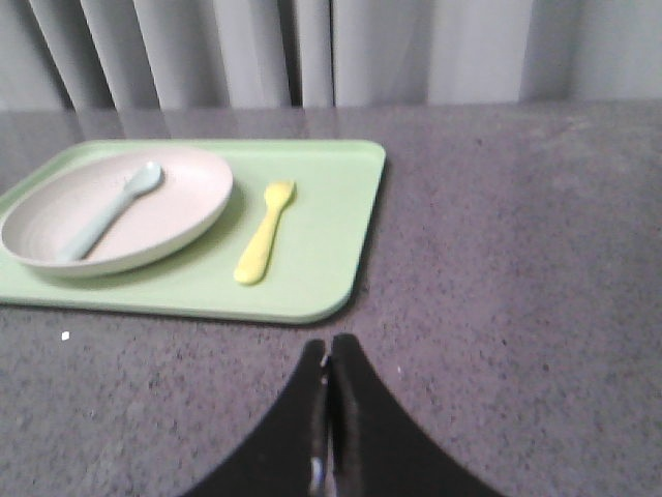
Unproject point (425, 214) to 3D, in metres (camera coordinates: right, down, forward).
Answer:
(0.085, -0.019, 0.441)

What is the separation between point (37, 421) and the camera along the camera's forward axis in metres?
0.30

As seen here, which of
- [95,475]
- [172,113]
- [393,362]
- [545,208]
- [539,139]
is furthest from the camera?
[172,113]

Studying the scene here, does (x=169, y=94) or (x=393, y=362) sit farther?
(x=169, y=94)

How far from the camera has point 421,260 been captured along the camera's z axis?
0.39m

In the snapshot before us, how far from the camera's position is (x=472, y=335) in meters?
0.32

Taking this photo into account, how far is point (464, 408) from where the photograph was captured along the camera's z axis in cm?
27.6

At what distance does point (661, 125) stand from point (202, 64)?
0.57 m

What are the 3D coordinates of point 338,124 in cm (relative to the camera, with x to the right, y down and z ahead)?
(1.3, -13.8, 63.0)

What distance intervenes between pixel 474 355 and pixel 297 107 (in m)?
0.51

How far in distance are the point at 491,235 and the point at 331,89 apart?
362mm

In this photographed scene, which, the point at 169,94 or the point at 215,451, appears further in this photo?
the point at 169,94

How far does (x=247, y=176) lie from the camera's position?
0.53 metres

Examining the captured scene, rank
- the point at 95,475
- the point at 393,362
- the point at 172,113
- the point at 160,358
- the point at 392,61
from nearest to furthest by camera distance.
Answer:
the point at 95,475 → the point at 393,362 → the point at 160,358 → the point at 392,61 → the point at 172,113

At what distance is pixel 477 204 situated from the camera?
1.465 ft

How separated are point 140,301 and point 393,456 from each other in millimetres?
330

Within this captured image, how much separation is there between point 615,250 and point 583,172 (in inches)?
4.85

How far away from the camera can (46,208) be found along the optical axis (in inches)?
19.03

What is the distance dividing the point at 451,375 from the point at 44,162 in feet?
1.81

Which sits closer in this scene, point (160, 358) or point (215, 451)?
point (215, 451)

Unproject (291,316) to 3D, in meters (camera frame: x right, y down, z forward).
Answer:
(-0.024, 0.052, 0.330)

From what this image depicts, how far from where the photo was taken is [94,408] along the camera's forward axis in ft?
0.99

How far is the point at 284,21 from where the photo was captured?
2.161 feet
